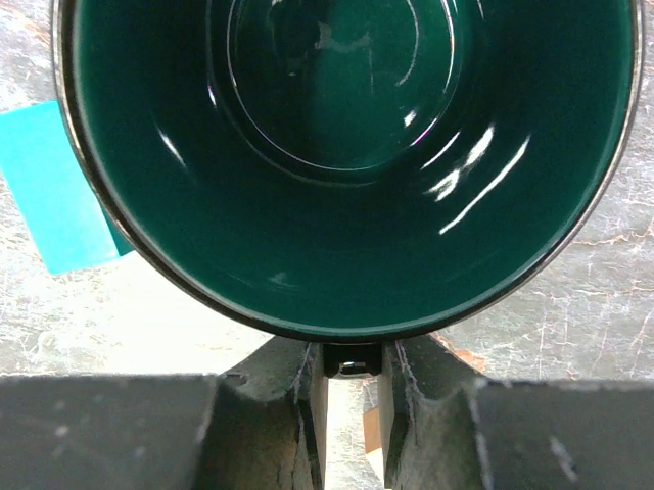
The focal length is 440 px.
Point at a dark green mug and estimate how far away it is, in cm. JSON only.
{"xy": [347, 153], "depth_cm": 14.6}
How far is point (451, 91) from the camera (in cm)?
14.0
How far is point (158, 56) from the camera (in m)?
0.103
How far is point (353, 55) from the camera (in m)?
0.141
